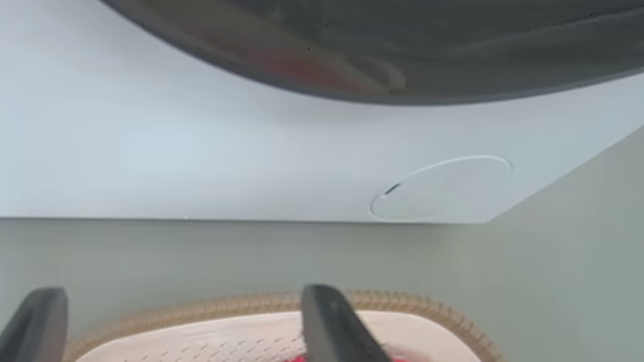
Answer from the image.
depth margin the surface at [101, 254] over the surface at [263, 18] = 0.18 metres.
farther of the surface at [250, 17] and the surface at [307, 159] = The surface at [307, 159].
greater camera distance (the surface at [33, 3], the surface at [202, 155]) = The surface at [202, 155].
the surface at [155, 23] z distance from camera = 0.22 metres.
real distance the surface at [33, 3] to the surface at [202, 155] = 0.16 metres.
